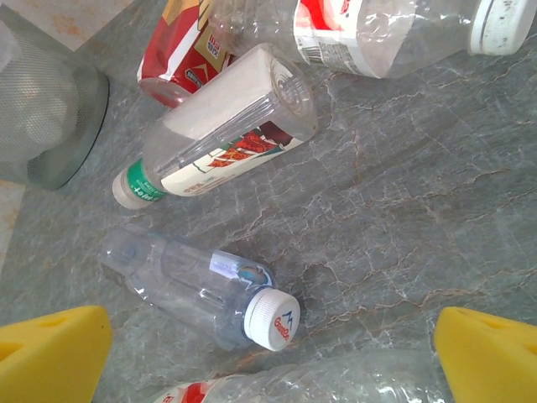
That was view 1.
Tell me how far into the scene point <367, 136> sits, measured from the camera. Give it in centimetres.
Maybe 22.0 centimetres.
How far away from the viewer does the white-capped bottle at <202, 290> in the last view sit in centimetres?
It's 19.6 centimetres away.
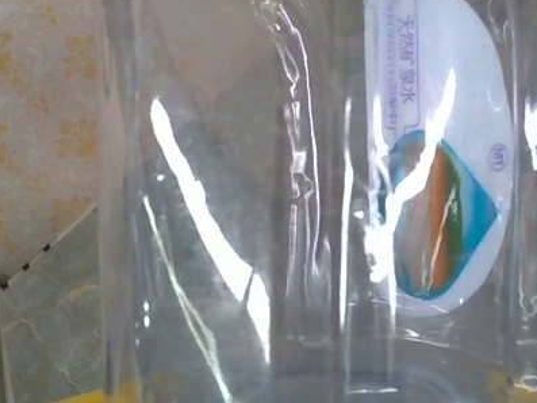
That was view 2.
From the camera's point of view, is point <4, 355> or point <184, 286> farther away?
Point <4, 355>, it's more distant.
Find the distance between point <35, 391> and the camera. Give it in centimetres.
I'd say 42.2 centimetres.
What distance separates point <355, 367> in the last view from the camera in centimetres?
Roughly 6.1 centimetres from the viewpoint.
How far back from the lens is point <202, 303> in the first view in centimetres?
Depth: 19.2 centimetres.
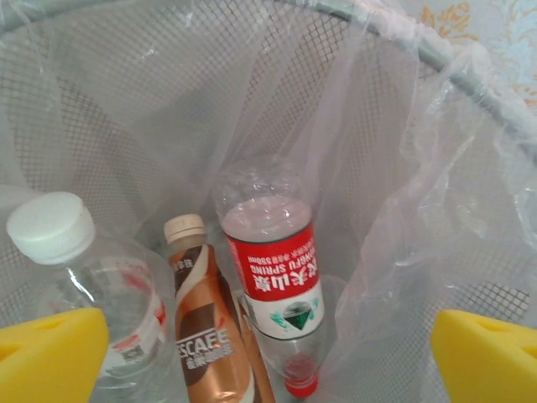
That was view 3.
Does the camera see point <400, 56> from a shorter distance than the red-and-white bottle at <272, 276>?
yep
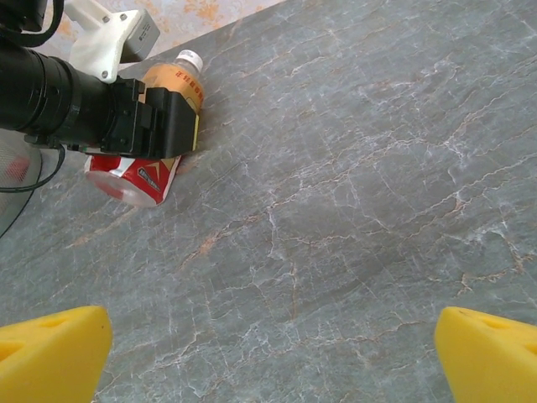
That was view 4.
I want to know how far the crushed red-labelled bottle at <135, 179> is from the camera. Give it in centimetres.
Maybe 28.8 centimetres.
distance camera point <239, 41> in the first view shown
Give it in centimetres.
26.3 centimetres from the camera.
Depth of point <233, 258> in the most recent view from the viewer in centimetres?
Its depth is about 26.5 centimetres.
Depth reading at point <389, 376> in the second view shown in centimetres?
Approximately 6.0 centimetres.
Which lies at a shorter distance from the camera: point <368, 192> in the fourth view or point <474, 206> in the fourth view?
Point <474, 206> in the fourth view, I think.
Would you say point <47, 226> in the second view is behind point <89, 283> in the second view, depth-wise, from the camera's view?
yep
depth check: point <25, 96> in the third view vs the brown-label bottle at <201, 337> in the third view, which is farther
That would be the brown-label bottle at <201, 337> in the third view.
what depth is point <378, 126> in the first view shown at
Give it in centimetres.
Point <378, 126> in the first view shown sits about 21.8 centimetres away.
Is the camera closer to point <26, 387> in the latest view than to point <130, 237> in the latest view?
yep
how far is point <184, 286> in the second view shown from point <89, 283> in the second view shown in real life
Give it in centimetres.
I'd say 44.3 centimetres.
